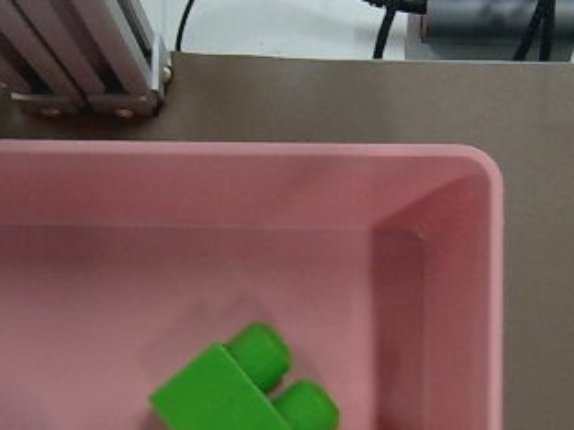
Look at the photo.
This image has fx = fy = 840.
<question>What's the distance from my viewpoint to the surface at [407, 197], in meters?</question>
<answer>Depth: 0.338 meters.</answer>
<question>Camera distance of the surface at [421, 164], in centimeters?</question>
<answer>Maybe 29.5 centimeters.</answer>
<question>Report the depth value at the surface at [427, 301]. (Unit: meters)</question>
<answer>It's about 0.377 meters away.</answer>
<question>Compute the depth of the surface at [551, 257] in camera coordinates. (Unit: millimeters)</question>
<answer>It's 382 millimeters away.</answer>
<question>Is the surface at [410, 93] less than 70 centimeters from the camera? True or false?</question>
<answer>True.</answer>
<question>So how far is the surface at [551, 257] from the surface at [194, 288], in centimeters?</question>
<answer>~16.3 centimeters</answer>
